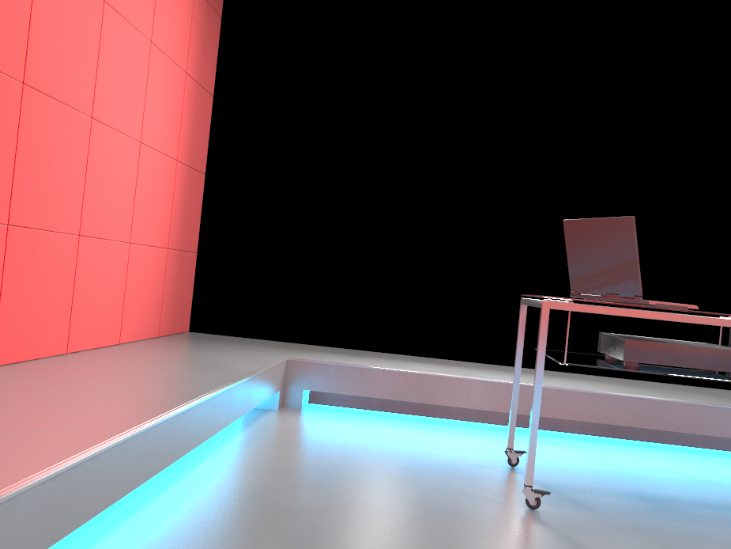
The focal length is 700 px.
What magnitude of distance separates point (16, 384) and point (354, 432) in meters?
1.45

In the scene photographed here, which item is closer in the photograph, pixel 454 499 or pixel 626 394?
pixel 454 499

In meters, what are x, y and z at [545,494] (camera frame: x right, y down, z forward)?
(0.58, 0.70, 2.24)

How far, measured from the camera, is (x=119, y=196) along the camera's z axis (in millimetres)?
3306

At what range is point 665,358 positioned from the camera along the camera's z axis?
2375 mm

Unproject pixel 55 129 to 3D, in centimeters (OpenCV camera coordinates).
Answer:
(-119, -56, 271)

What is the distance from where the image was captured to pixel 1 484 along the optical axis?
127 centimetres

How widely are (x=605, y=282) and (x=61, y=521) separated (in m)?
1.81

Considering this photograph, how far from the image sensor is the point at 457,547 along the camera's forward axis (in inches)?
73.3

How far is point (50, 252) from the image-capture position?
2.76 meters

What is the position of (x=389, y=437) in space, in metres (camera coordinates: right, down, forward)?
(0.11, 0.72, 3.11)

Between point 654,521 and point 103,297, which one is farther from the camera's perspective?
point 103,297

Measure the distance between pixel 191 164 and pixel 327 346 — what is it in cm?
138

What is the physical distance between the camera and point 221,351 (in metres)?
3.59

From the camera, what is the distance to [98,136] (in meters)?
3.05

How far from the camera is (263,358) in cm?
346

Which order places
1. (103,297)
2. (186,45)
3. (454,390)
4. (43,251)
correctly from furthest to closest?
(186,45), (454,390), (103,297), (43,251)

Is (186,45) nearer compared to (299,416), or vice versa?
(299,416)

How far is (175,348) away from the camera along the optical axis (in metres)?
3.53

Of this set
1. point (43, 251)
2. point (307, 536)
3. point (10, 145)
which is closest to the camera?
point (307, 536)

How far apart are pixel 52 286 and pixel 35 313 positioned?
0.15m

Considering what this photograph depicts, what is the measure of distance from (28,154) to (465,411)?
7.82ft

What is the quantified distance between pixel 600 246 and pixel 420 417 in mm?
1609
